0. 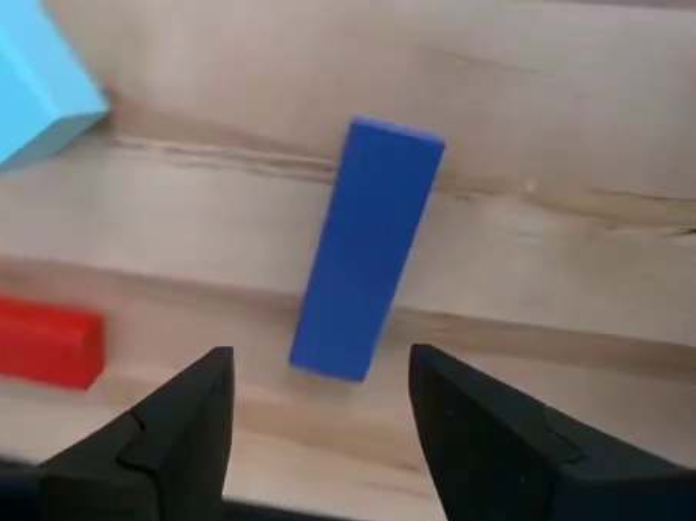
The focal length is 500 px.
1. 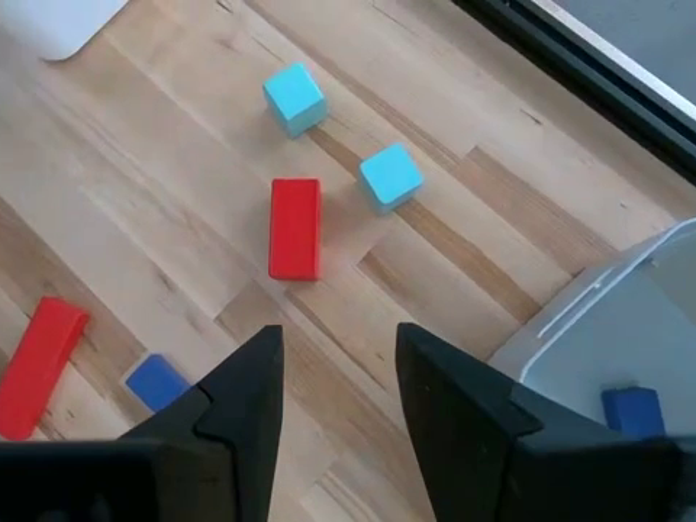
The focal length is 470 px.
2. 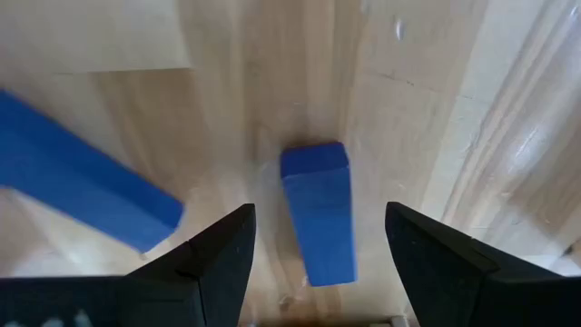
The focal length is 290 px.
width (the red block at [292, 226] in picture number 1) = 3.0 centimeters
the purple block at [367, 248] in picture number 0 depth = 14.8 centimeters
